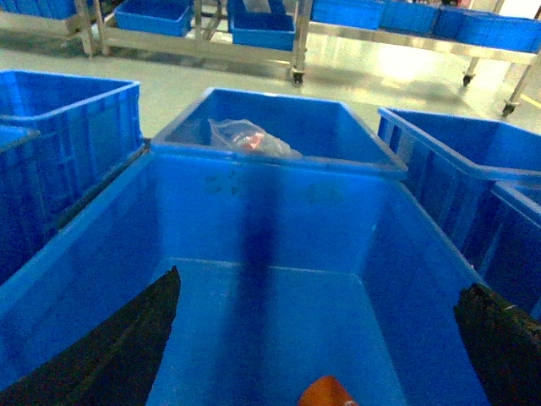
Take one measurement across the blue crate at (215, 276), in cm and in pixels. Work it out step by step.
Physical size ~ 32.6 cm
Endpoints: (14, 276), (478, 276)
Apparent size = 478 - 14 = 464 px
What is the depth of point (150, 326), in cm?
8.3
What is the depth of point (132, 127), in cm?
80.4
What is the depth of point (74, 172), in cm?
57.3
